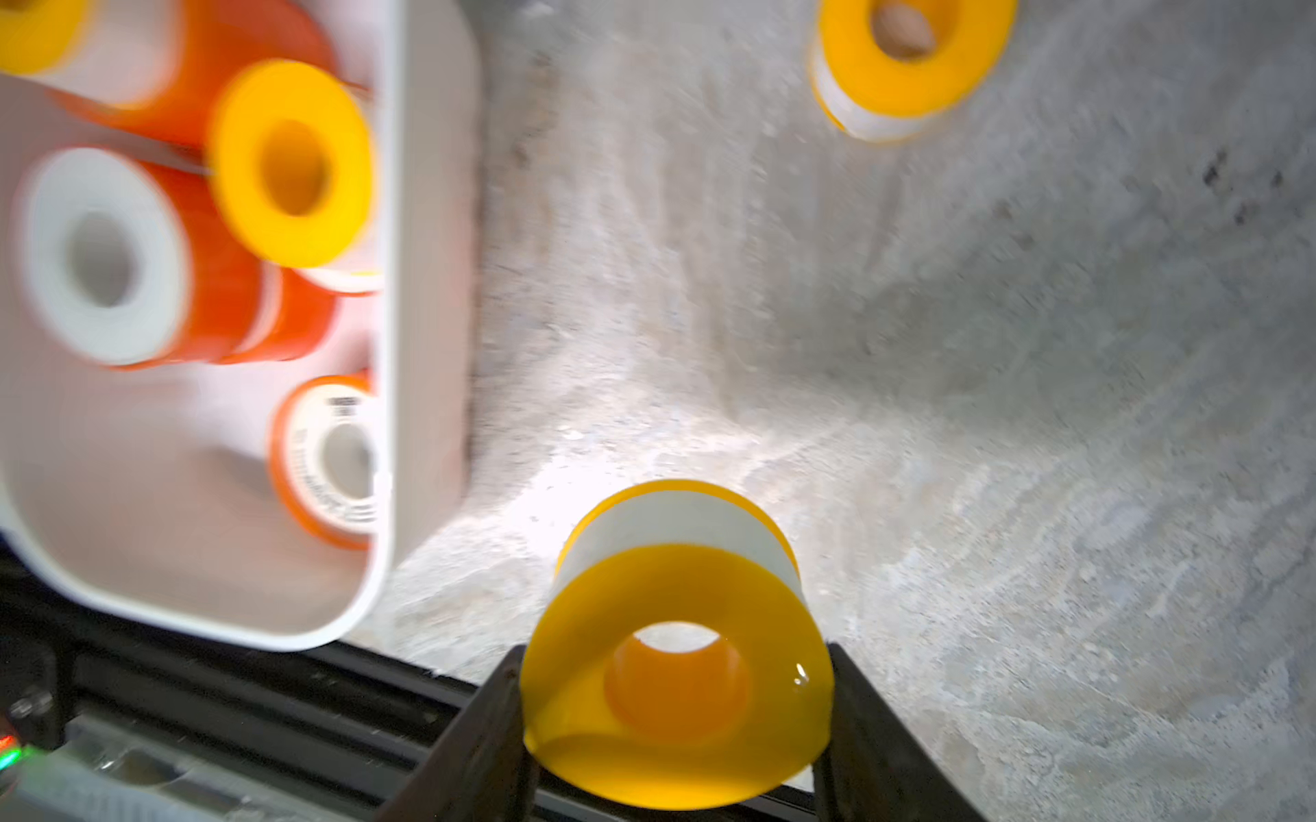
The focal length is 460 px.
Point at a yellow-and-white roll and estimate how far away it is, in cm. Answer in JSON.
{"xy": [676, 569], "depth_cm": 8.0}
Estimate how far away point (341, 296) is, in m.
0.203
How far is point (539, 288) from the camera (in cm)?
19.7
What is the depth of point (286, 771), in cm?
25.3
